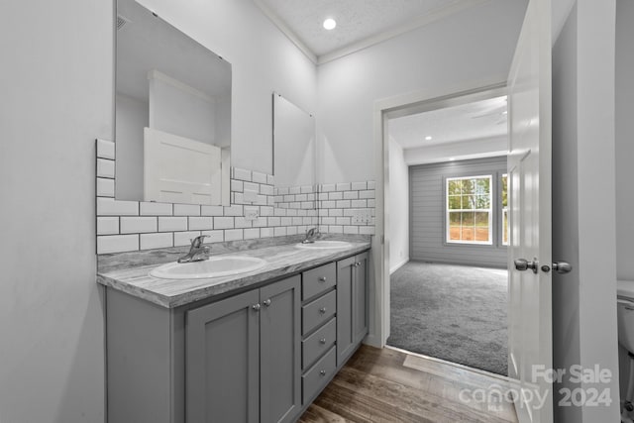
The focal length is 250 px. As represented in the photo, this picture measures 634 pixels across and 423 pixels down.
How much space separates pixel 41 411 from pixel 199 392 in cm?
65

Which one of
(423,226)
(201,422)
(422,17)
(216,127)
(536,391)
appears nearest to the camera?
(201,422)

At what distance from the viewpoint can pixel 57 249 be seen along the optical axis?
0.99 metres

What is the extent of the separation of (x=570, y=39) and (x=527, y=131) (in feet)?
1.16

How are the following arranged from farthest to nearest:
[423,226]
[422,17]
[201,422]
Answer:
1. [423,226]
2. [422,17]
3. [201,422]

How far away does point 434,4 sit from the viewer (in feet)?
6.53

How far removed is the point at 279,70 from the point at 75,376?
2320mm

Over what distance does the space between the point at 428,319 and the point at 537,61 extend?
252cm

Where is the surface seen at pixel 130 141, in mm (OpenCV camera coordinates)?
(-896, -338, 1214)

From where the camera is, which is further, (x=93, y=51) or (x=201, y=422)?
(x=93, y=51)

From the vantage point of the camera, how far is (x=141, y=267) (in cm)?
120

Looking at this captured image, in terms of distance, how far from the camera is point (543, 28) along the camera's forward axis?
3.07ft

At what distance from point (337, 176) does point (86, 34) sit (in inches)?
74.4

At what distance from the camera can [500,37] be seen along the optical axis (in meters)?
1.82

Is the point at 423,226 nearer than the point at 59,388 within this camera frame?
No

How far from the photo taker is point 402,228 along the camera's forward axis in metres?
6.01

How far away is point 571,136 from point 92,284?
6.67 feet

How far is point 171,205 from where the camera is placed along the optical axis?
54.2 inches

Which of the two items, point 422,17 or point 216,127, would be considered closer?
point 216,127

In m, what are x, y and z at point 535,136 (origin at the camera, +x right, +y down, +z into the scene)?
(0.86, -0.30, 1.00)

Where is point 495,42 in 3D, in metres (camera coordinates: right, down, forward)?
(1.30, -1.23, 1.84)

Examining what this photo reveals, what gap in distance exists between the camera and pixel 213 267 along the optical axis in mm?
1396

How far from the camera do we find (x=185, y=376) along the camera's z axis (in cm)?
82
